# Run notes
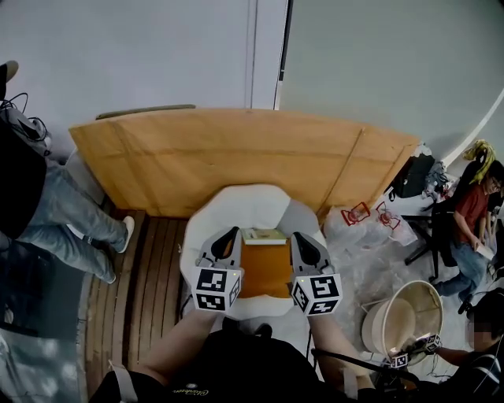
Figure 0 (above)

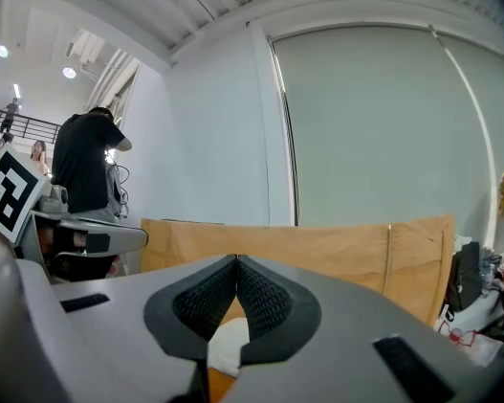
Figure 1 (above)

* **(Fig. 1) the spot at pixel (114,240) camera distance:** 10.8 cm
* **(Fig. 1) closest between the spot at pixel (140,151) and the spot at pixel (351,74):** the spot at pixel (351,74)
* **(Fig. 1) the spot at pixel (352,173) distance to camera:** 68.1 cm
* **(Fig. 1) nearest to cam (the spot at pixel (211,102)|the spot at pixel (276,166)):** the spot at pixel (276,166)
